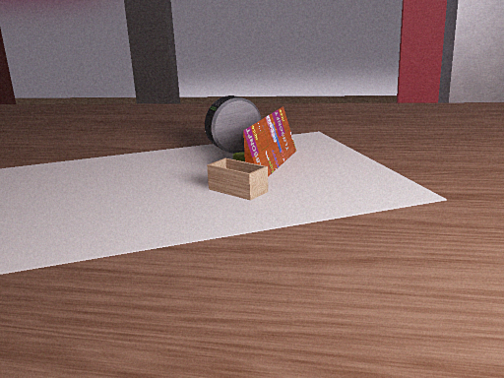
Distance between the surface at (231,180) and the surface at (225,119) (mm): 177
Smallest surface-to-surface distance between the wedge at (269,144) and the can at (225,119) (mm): 36
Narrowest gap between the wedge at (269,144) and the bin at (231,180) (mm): 12
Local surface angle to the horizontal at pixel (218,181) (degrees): 90
